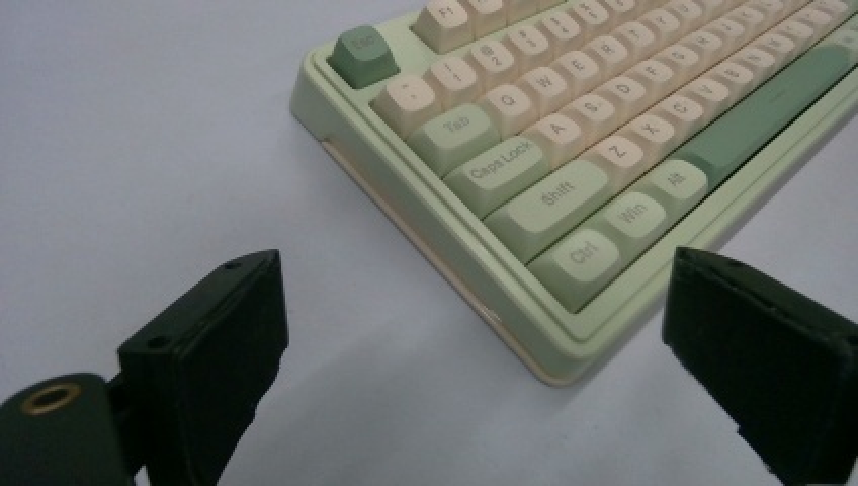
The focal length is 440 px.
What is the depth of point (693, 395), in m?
0.130
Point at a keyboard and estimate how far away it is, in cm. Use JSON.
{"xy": [567, 136], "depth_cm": 14.4}
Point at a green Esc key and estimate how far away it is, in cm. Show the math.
Location: (361, 61)
Endpoints: (347, 31), (372, 82)
Size in pixels = √((372 − 347)² + (82 − 31)²) = 57 px
Actual size ≈ 2.0 cm
Depth = focal length × actual size ÷ size in pixels = 440 × 2.0 ÷ 57 = 15.4 cm
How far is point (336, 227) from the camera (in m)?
0.155
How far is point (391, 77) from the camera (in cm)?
15.8
